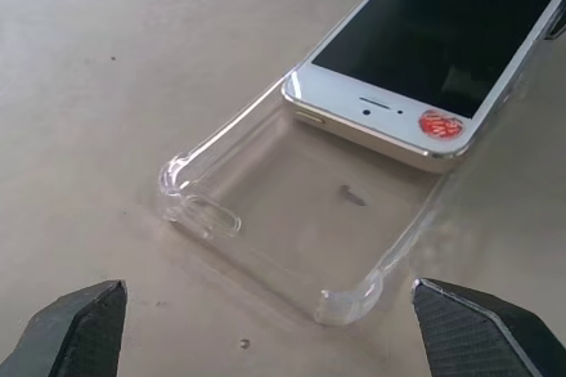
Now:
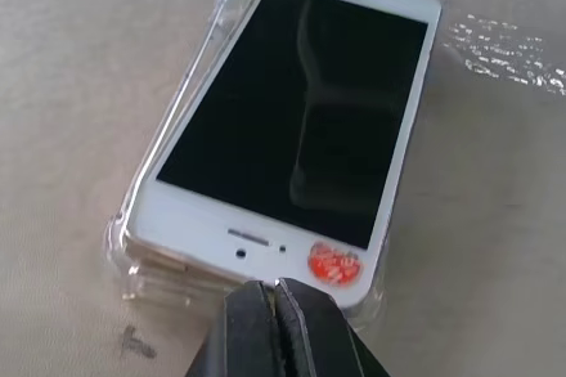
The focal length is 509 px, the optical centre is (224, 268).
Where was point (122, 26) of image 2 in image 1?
out of view
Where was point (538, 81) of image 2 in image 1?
out of view
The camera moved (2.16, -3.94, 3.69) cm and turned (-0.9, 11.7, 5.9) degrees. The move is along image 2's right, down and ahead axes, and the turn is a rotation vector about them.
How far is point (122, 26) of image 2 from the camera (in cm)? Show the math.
Same point in image 1: out of view, so can't triangulate
Depth ~ 16.4 cm
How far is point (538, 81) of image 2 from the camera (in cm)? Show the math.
Same point in image 1: out of view, so can't triangulate
Depth ~ 18.3 cm
